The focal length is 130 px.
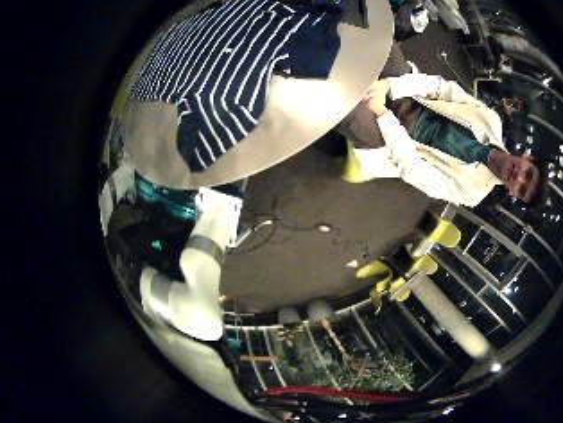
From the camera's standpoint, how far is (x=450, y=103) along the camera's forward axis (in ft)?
0.37

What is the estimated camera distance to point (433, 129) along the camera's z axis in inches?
8.94

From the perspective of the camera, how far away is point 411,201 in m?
1.29

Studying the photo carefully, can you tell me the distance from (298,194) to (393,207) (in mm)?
1270

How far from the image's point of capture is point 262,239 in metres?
1.46

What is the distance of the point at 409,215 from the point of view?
1452 mm

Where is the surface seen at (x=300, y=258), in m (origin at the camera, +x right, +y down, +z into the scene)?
(0.200, 0.584, 1.661)

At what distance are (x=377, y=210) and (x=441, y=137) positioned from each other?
128.7cm

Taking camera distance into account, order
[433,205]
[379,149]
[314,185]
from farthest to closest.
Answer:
[433,205]
[314,185]
[379,149]

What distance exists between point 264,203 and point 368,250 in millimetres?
1665

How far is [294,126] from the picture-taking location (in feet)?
0.79

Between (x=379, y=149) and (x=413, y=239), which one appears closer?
(x=379, y=149)

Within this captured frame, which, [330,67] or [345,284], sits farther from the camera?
[345,284]

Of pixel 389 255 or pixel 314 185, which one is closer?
pixel 314 185

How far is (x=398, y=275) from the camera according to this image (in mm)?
1921

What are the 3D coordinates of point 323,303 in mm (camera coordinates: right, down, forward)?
(637, 1836, 2349)

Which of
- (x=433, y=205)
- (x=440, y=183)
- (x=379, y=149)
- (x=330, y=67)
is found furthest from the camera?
(x=433, y=205)

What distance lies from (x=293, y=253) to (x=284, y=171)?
971 millimetres

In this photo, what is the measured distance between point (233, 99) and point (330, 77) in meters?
0.20

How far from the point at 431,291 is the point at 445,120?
3592mm

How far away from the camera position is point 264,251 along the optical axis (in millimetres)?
1557

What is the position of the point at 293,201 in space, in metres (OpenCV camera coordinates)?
(0.099, -0.085, 1.209)

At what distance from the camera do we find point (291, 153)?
273 mm
